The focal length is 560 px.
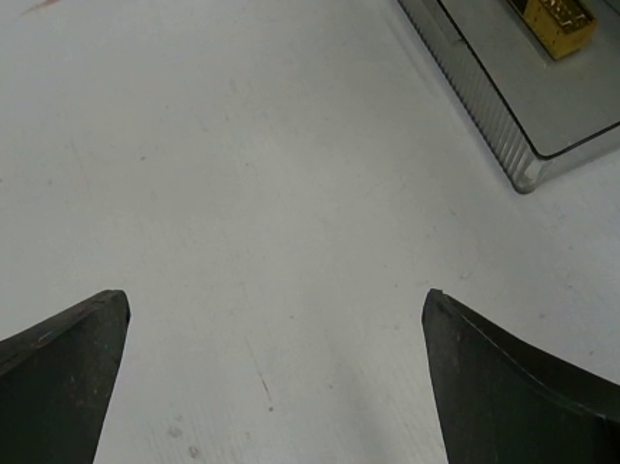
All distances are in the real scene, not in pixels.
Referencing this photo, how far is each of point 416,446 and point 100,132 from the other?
0.29 meters

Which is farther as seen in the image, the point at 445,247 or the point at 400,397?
the point at 445,247

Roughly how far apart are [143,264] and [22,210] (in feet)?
0.32

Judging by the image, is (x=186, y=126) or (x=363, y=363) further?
(x=186, y=126)

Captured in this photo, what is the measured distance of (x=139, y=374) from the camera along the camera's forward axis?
0.32 metres

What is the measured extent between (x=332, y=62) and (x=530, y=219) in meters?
0.17

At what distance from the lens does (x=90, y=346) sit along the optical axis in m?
0.12

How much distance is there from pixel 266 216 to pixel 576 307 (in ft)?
0.61

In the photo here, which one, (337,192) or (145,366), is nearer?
(145,366)

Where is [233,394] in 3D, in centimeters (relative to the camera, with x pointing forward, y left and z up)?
(31.0, 4.3, -9.1)

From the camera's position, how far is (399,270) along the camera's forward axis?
1.072 ft

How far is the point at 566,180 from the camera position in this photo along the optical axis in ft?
1.11

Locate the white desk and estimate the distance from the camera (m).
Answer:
[197, 109], 0.382 m

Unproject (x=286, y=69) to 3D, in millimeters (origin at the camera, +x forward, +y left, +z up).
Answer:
(387, 16, 112)

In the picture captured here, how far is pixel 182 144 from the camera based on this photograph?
0.37m

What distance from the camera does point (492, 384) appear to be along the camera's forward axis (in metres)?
0.10

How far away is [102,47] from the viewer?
41.1 cm

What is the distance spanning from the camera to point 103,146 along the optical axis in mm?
379
